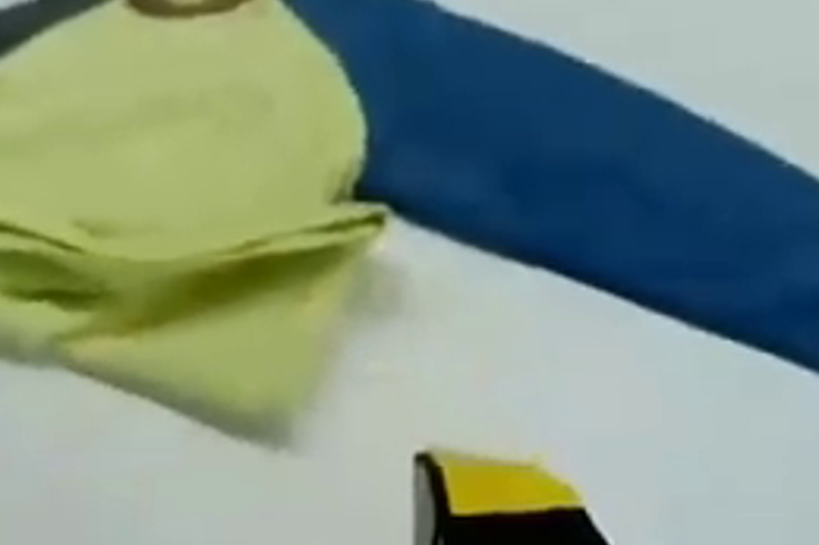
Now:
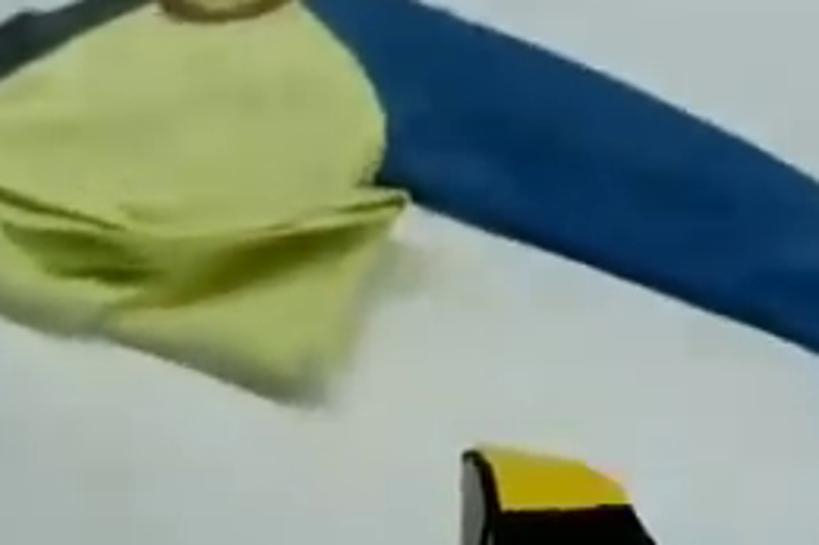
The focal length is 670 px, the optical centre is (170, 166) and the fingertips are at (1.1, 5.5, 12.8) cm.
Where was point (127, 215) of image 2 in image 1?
[84, 233]
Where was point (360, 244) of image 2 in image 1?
[335, 266]
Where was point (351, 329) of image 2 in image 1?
[323, 359]
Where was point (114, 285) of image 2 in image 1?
[68, 308]
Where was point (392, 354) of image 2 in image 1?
[368, 386]
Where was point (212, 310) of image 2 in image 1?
[172, 337]
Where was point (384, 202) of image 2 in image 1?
[363, 219]
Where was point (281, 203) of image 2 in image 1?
[251, 220]
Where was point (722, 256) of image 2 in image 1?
[728, 273]
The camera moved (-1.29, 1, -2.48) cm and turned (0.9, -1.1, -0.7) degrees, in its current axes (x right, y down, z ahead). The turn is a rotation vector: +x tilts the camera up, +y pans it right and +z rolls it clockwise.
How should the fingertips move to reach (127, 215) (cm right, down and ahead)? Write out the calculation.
Match in image 1: (84, 233)
Lens distortion: small
With the camera's turn undone = (84, 233) rotated by (-0.9, 1.1, 0.7) degrees = (96, 243)
Shift in x = 96 - 127 = -31 px
Pixels from centre = 96 - 170 = -74 px
Depth = (focal length * move right - pixels from centre * move ahead) / shift = (670 * (-1.29) - (-74) * (-2.48)) / (-31) = (-864.3 - 183.52) / (-31) = -1047.82 / (-31) = 33.8 cm
Right of the camera = (x - centre x) * depth / focal length = (127 - 170) * 33.8 / 670 = -2.2 cm
Down from the camera = (y - centre y) * depth / focal length = (215 - 166) * 33.8 / 670 = 2.5 cm
From the fingertips = (right, down, depth) - fingertips = (-2.2, 2.5, 33.8) - (1.1, 5.5, 12.8) = (-3.3, -3.0, 21.0) cm
Between the fingers? no
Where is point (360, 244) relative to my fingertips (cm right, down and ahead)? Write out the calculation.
Match in image 1: (335, 266)
Lens distortion: small
With the camera's turn undone = (335, 266) rotated by (-0.9, 1.1, 0.7) degrees = (348, 279)
Shift in y = 279 - 244 = 35 px
Pixels from centre = 279 - 166 = 113 px
Depth = (focal length * move down - pixels from centre * move ahead) / shift = (670 * 1 - 113 * (-2.48)) / 35 = (670 - (-280.24)) / 35 = 950.24 / 35 = 27.1 cm
Right of the camera ≈ 8.0 cm
Down from the camera ≈ 3.3 cm
From the fingertips = (right, down, depth) - fingertips = (8.0, 3.3, 27.1) - (1.1, 5.5, 12.8) = (6.9, -2.2, 14.3) cm
Between the fingers? no
